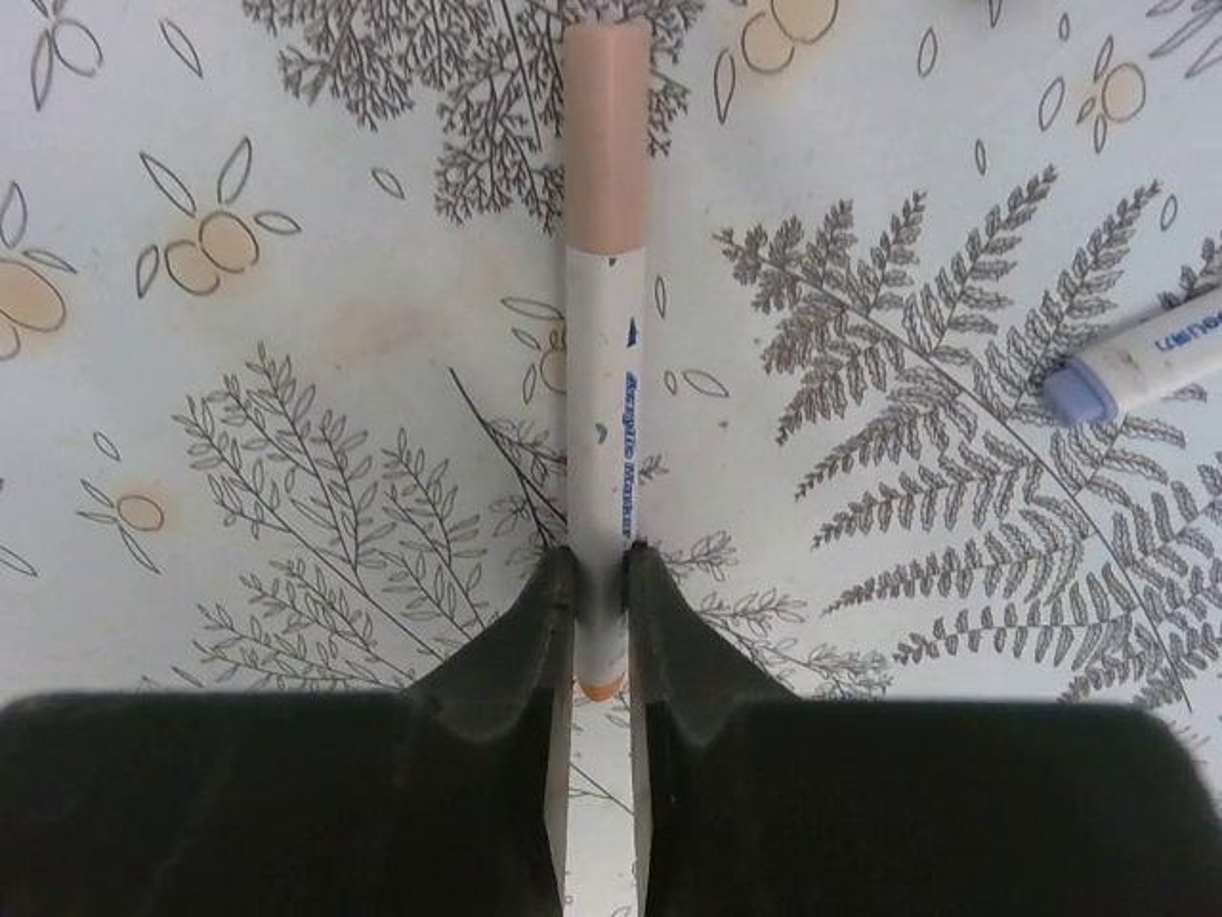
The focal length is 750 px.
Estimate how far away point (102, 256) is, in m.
0.120
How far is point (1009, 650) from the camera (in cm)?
16.7
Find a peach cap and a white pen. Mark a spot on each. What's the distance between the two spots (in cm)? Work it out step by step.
Peach cap: at (610, 136), depth ≈ 10.6 cm
White pen: at (610, 404), depth ≈ 12.6 cm
Offset across the image ≈ 3.7 cm
Depth offset = 12.6 - 10.6 = 2.0 cm
Straight-line distance = √(offset across the image² + depth offset²) = √(3.7² + 2.0²) = 4.2 cm
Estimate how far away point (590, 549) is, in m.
0.140
